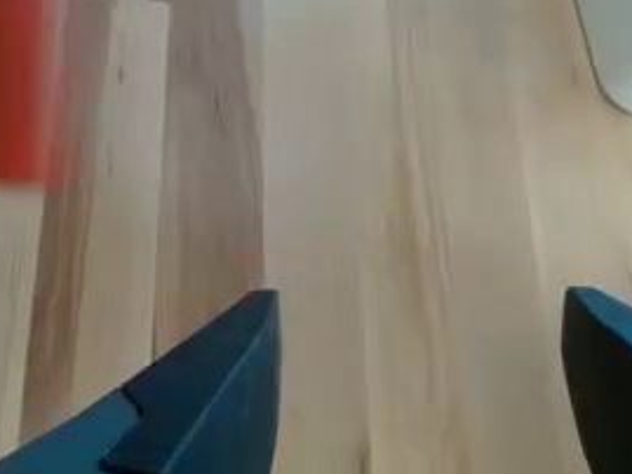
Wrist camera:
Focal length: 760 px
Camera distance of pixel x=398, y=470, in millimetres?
That's 315 millimetres.

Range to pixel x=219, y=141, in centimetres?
Maybe 33.6 centimetres.

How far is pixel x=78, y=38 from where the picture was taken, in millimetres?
I'd say 331 millimetres.

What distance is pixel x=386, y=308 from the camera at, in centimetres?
About 33.6 centimetres from the camera.

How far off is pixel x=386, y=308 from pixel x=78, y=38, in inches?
Looks like 7.0 inches.

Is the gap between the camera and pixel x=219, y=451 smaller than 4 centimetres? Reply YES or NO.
NO

